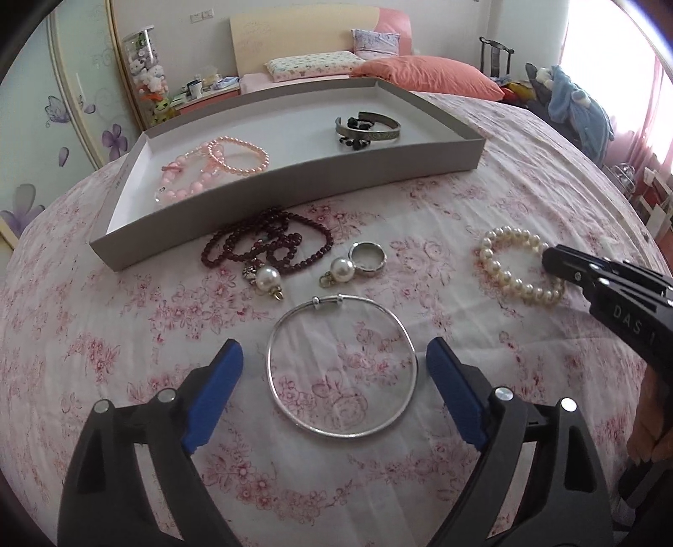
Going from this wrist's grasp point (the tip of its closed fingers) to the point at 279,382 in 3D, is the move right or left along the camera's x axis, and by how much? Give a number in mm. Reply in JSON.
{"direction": "left", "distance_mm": 25}

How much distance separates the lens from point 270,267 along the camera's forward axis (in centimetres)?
13.1

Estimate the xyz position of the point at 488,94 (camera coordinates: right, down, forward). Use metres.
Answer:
(0.771, -0.910, 0.890)

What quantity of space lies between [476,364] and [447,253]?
6.9 cm

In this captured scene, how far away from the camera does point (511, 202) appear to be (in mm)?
179

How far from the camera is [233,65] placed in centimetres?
135.0

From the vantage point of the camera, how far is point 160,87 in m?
1.140

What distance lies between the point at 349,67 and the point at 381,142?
1632 millimetres

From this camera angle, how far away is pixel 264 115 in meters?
0.265

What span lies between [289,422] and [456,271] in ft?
0.394

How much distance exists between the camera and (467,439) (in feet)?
0.207

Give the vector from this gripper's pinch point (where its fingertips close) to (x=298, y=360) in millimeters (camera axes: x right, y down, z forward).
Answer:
(-17, 5, -17)

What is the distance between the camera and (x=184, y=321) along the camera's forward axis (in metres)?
0.124

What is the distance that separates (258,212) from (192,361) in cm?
10.0

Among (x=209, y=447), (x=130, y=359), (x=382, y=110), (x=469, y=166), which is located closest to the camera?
(x=209, y=447)

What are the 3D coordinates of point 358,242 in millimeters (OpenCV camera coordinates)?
(13, -19, 153)

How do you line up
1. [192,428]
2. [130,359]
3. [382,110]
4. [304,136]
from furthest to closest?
[382,110] > [304,136] > [130,359] > [192,428]

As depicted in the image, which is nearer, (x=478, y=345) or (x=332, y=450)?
(x=332, y=450)

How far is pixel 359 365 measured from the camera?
0.369 feet

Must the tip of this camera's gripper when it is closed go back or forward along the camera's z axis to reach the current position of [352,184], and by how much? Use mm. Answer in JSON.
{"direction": "forward", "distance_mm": 40}

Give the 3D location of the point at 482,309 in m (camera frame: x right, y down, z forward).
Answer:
(0.082, 0.019, 0.126)

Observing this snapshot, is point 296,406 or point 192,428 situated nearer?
point 192,428

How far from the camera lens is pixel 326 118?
252 millimetres

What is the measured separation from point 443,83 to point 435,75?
0.053 meters

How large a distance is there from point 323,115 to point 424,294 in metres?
0.241

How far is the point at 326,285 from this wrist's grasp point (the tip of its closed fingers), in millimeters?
30

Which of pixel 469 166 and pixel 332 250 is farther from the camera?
pixel 469 166
